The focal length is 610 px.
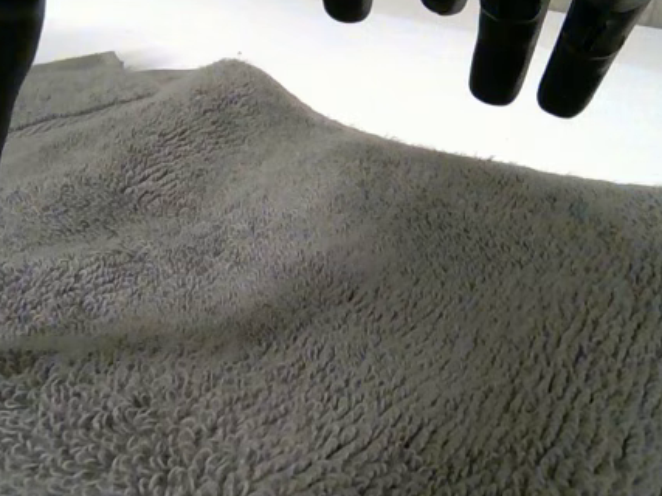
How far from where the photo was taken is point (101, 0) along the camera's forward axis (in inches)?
25.10

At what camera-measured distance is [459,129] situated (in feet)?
1.084

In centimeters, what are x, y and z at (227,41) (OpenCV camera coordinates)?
(-8.1, -16.1, 48.2)

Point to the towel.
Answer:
(358, 382)

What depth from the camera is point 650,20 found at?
581 millimetres

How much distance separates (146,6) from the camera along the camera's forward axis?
610 millimetres

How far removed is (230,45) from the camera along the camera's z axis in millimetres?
472

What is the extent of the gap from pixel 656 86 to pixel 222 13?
0.374m

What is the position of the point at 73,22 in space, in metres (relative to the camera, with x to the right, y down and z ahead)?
(-0.229, -0.201, 0.543)

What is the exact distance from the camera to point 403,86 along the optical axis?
39.3 centimetres

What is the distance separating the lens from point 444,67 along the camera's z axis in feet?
1.424

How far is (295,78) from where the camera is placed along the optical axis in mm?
400

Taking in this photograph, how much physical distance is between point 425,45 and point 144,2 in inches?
12.30
